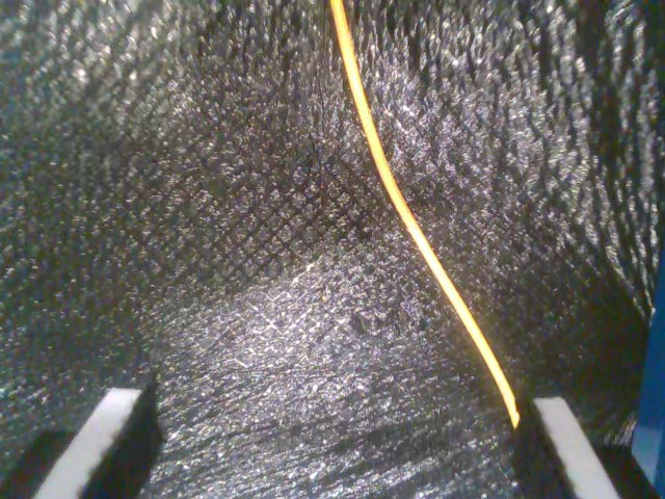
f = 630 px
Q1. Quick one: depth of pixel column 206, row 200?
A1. 13.6 inches

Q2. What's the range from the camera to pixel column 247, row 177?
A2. 13.7 inches

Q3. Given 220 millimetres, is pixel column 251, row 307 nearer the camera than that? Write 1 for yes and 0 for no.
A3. 0

